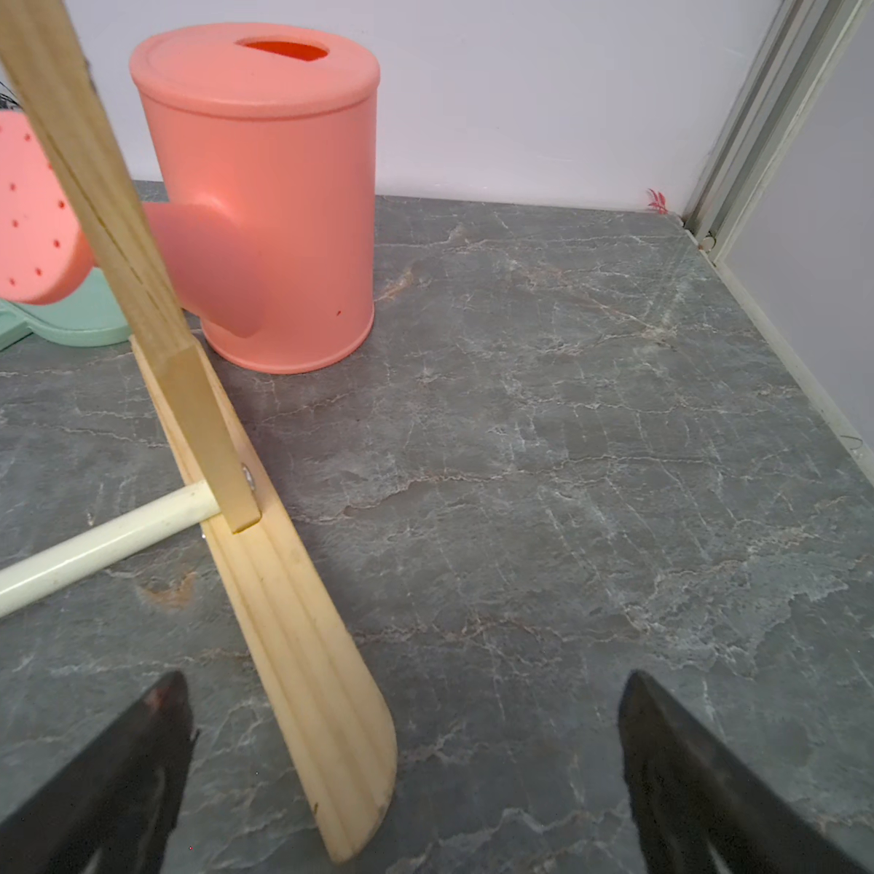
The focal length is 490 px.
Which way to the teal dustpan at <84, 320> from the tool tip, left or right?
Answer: left
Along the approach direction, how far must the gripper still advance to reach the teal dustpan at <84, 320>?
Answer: about 0.186 m
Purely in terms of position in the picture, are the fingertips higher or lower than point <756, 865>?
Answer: higher
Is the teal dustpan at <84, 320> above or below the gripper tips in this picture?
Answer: above
